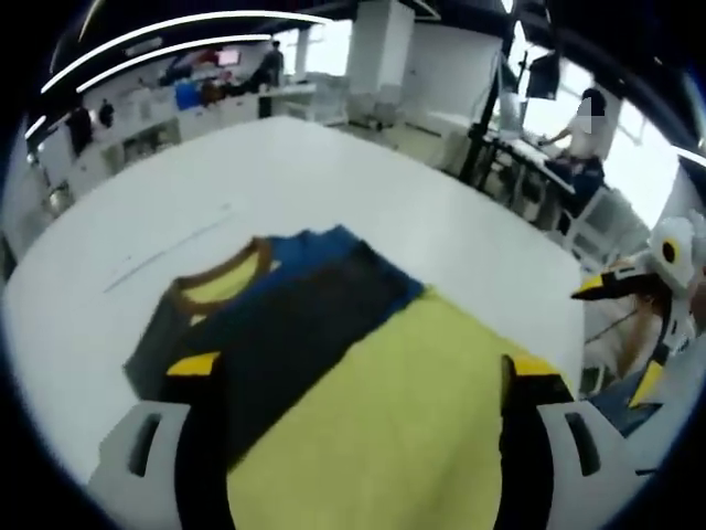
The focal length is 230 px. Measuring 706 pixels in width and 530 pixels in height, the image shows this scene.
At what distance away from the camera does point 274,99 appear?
2.515 m

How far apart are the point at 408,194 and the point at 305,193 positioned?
200 mm

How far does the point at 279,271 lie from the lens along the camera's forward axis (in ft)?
0.846

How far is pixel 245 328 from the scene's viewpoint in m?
0.201

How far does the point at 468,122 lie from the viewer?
1.839 meters

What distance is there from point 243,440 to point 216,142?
77.7 cm

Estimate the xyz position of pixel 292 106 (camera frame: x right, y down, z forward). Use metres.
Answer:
(-0.607, -1.345, 1.687)

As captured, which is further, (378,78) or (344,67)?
(344,67)

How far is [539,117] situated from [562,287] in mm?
3563

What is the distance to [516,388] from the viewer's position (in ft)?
0.205

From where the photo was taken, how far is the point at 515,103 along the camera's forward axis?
0.514 metres

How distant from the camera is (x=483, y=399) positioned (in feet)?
0.595

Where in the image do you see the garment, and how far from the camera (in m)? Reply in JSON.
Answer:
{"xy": [364, 388], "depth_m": 0.185}

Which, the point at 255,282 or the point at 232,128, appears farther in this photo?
the point at 232,128

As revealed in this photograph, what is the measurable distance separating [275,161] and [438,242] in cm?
40.1

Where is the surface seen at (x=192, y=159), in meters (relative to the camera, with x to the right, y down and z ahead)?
(-0.467, -0.275, 0.479)

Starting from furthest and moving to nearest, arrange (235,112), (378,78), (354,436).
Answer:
(378,78), (235,112), (354,436)

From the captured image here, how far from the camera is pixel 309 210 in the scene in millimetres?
361
